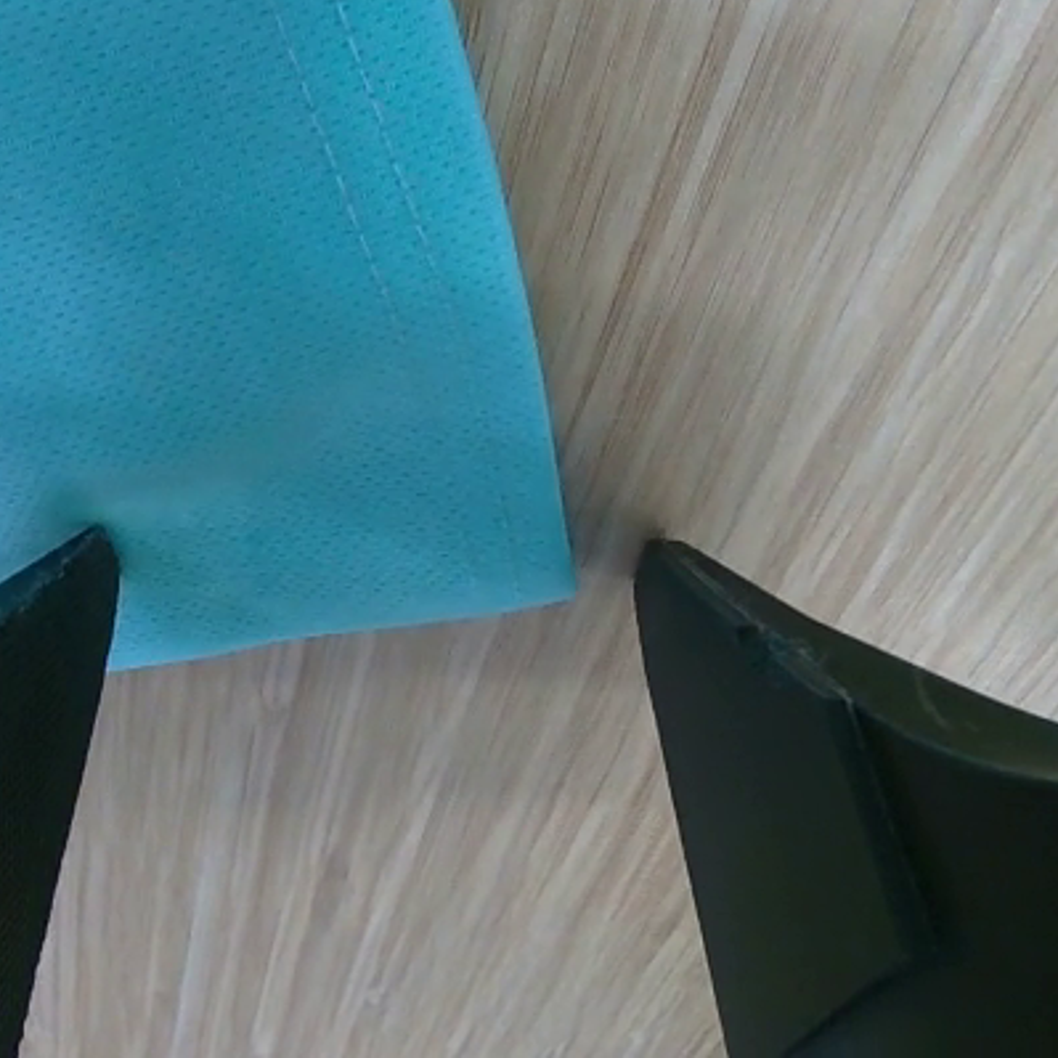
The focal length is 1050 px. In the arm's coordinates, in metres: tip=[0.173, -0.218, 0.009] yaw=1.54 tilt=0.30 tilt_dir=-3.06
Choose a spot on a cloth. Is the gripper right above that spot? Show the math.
Cloth: pixel (30, 189)
Going straight down, the gripper lands at: (384, 555)
Offset right in the image: about -0.039 m
Offset up in the image: about 0.056 m
Image right, in the arm's axes = (cos(yaw), sin(yaw)) = (cos(1.54), sin(1.54)) = (0.031, 1.000)
Image up, in the arm's axes = (-sin(yaw), cos(yaw)) = (-1.000, 0.031)
Move = offset right * image right + offset up * image up = -0.039 * (0.031, 1.000) + 0.056 * (-1.000, 0.031) = (-0.057, -0.037) m
Target = tip + move = (0.173, -0.218) + (-0.057, -0.037) = (0.116, -0.255) m
Distance to move = sqrt((-0.057)^2 + (-0.037)^2) = 0.068 m
Lined up (within 0.02 m)? 0.068 >= 0.02, so no
